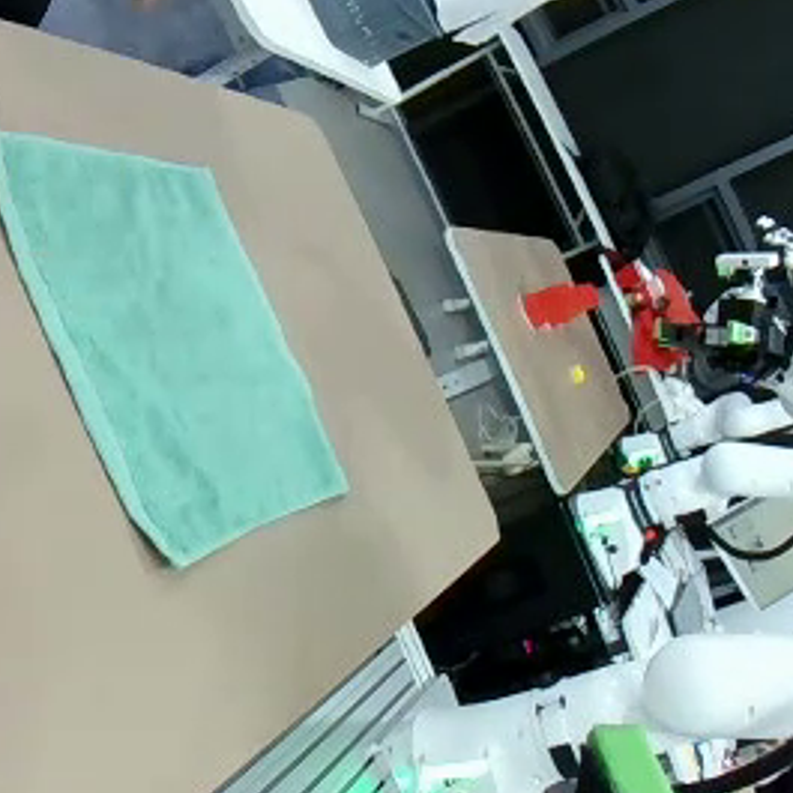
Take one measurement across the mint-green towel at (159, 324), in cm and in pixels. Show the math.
Actual size ≈ 32.6 cm
Opposite edges: (79, 148), (254, 529)
Apparent size = √((254 - 79)² + (529 - 148)²) = 419 px
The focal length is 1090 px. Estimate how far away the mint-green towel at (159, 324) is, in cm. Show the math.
Distance = focal length · actual size / apparent size = 1090 · 32.6 / 419 = 84.8 cm
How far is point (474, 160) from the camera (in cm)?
448.0
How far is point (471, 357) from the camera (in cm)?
244.0
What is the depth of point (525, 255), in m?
2.890
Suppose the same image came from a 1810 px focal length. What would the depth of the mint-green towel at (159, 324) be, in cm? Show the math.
Distance = focal length · actual size / apparent size = 1810 · 32.6 / 419 = 140.8 cm
